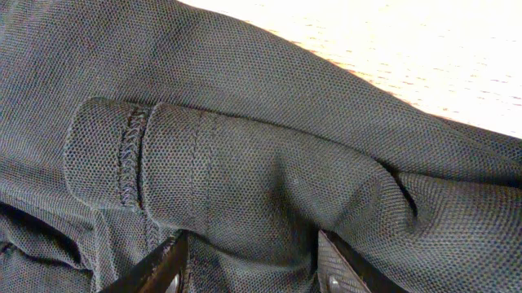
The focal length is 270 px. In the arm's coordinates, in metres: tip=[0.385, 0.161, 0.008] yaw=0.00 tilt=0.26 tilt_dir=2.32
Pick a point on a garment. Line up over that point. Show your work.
Garment: at (183, 125)
Spot straight below the gripper: (258, 242)
Offset right in the picture ≈ -0.025 m
Offset up in the picture ≈ 0.041 m
Picture right, in the arm's axes = (cos(yaw), sin(yaw)) = (cos(0.00), sin(0.00)) = (1.000, 0.000)
Picture up, in the arm's axes = (-sin(yaw), cos(yaw)) = (0.000, 1.000)
Move = offset right × picture right + offset up × picture up = -0.025 × (1.000, 0.000) + 0.041 × (0.000, 1.000) = (-0.025, 0.041) m
Target = tip + move = (0.385, 0.161) + (-0.025, 0.041) = (0.360, 0.202) m
Distance to move = √((-0.025)² + 0.041²) = 0.048 m
Lined up before moving (within 0.02 m)? 0.048 ≥ 0.02, so no
